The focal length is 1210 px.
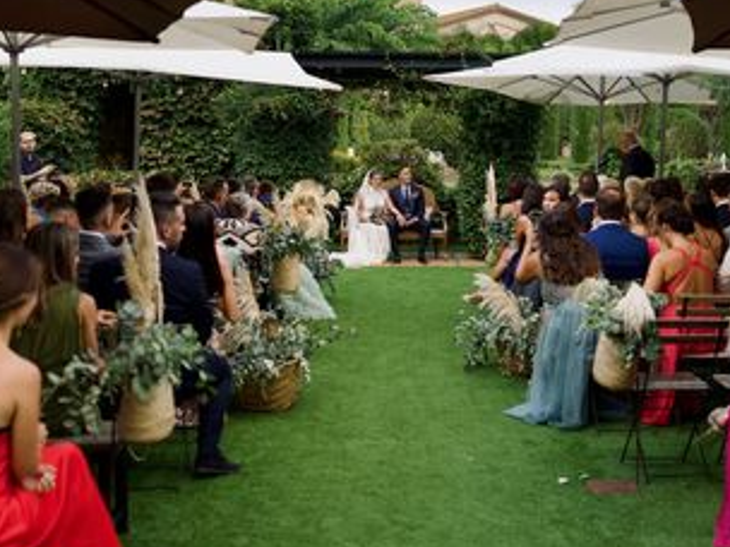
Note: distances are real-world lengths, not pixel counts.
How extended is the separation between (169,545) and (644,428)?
3.47 m

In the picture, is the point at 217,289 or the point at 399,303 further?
the point at 399,303

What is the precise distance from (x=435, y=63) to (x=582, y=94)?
16.7 ft

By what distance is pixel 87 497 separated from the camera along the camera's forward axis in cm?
398

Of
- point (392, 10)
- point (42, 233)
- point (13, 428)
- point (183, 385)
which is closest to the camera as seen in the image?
point (13, 428)

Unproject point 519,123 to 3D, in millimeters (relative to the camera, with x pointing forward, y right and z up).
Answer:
(18348, 2383, 2309)

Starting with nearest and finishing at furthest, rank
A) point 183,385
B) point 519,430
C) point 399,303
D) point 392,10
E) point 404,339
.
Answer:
point 183,385, point 519,430, point 404,339, point 399,303, point 392,10

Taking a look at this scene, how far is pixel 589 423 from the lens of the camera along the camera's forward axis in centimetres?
771

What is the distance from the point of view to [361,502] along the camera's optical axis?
5954 millimetres

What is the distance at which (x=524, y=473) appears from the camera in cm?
654

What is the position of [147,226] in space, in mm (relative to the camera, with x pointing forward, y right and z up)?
(5908, -1056, 232)

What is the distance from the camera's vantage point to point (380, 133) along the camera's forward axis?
21.3 meters

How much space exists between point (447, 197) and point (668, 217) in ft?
38.5

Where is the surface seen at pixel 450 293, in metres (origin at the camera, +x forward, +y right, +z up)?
(13.61, 0.97, -0.22)

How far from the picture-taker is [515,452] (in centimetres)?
697

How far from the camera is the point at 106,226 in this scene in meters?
6.43

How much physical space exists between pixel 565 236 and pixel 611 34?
1758 millimetres

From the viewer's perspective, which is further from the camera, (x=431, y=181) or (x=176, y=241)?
(x=431, y=181)

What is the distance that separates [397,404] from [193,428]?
5.52ft

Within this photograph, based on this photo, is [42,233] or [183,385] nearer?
[42,233]

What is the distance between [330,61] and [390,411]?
13186mm

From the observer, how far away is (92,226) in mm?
6295

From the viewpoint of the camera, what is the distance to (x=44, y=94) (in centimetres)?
2131
